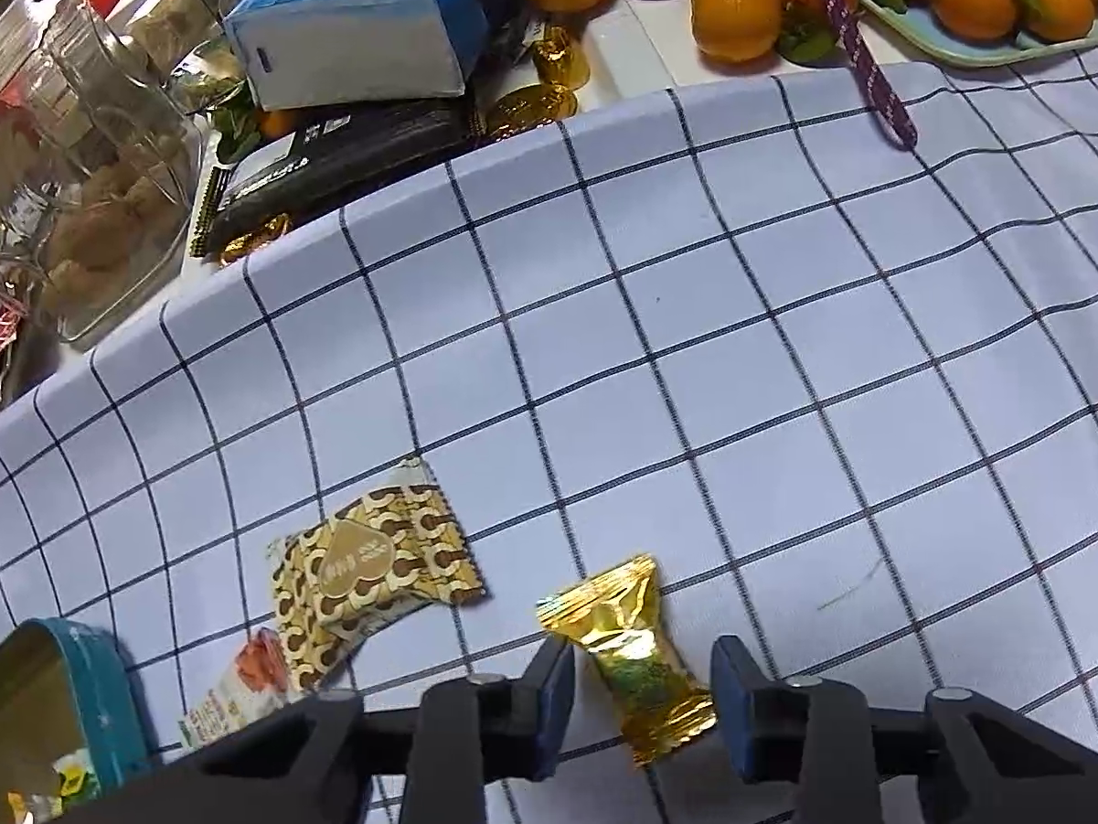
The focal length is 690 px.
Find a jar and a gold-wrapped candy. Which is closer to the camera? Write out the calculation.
Jar: pixel (86, 219), depth ≈ 21.9 cm
Gold-wrapped candy: pixel (614, 612), depth ≈ 16.7 cm
Depths: 16.7 < 21.9
Answer: gold-wrapped candy
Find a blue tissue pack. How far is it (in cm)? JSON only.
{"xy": [376, 5], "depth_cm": 18.5}
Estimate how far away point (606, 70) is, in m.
0.231
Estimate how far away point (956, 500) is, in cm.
17.7
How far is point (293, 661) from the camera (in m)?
0.184
